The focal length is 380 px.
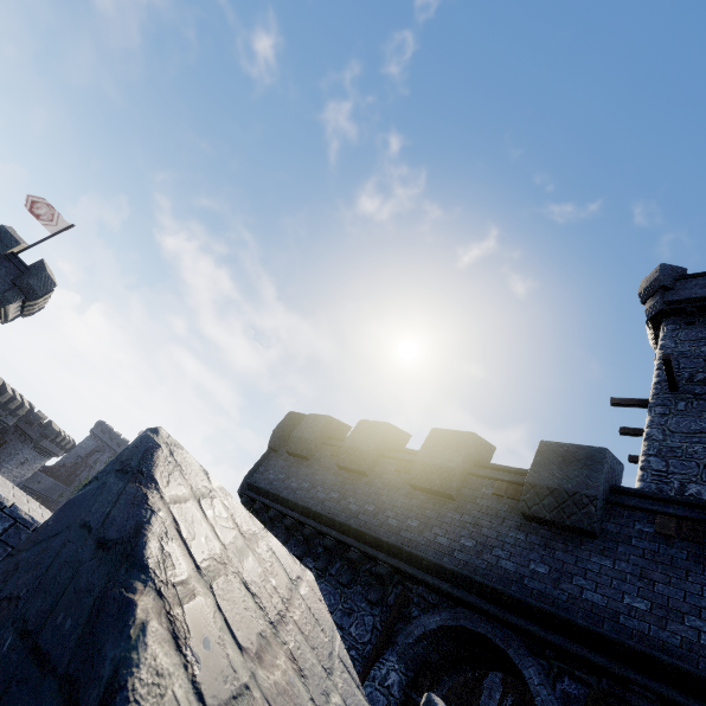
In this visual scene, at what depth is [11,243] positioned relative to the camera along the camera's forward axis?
22.1 m

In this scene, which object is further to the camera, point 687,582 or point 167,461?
point 687,582

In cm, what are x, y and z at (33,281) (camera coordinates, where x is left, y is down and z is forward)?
(1966, -437, 2275)

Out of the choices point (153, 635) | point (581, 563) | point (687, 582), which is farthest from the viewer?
point (581, 563)

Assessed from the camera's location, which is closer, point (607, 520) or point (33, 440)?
point (607, 520)

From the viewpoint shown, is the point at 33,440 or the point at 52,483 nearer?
the point at 33,440

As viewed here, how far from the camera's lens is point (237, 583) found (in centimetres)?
130

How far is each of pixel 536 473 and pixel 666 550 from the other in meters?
2.33

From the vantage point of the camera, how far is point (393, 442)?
40.8 ft

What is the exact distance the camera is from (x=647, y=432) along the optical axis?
13802 millimetres

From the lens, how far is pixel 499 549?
7999 mm

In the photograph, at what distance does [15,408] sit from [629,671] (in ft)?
196

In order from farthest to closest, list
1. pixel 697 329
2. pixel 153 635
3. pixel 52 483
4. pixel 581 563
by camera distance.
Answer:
pixel 52 483, pixel 697 329, pixel 581 563, pixel 153 635

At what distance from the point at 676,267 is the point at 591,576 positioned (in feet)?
60.8

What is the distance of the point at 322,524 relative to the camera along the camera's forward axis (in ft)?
36.7

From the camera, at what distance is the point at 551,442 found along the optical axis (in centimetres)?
875

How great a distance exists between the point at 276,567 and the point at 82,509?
2.86 ft

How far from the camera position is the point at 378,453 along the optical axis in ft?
39.1

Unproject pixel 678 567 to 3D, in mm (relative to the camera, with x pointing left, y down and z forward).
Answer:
(-5296, 3520, 6354)

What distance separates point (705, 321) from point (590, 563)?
14.8m

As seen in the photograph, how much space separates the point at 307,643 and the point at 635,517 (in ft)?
26.8

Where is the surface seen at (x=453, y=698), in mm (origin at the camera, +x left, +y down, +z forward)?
(-3361, 11711, 12988)

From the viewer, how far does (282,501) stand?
504 inches
